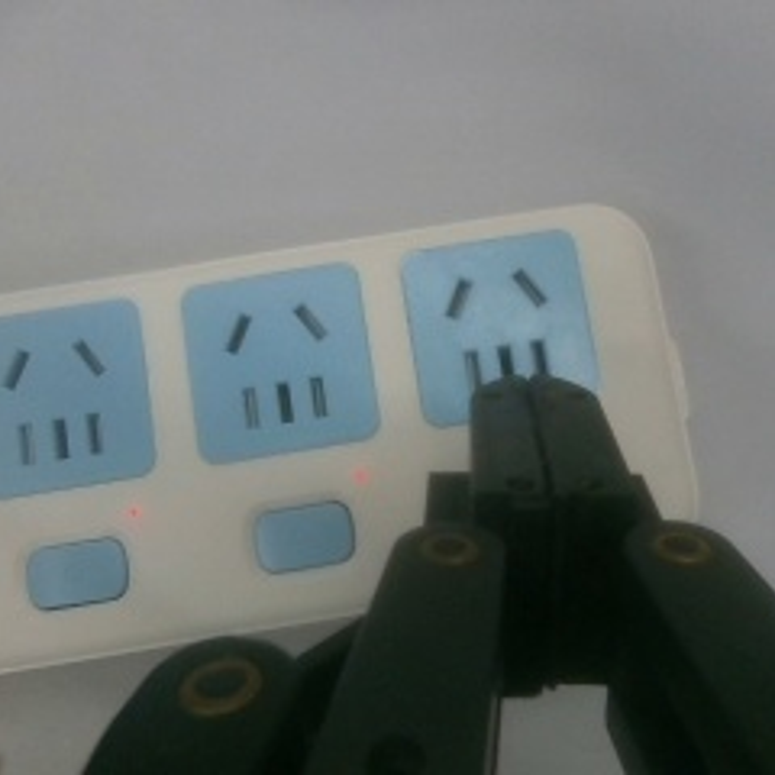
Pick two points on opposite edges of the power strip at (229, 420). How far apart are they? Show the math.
Physical size ≈ 6.8 cm
Opposite edges: (204, 265), (263, 628)
Size in the image = sqrt((263 - 204)^2 + (628 - 265)^2) = 368 px
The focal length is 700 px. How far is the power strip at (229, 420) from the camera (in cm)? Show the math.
Depth = focal length * physical size / size in the image = 700 * 6.8 / 368 = 12.9 cm
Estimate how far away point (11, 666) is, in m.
0.125
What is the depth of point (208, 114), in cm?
16.9
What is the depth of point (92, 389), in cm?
13.0
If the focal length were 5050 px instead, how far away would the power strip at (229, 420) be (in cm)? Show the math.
Depth = focal length * physical size / size in the image = 5050 * 6.8 / 368 = 93.3 cm
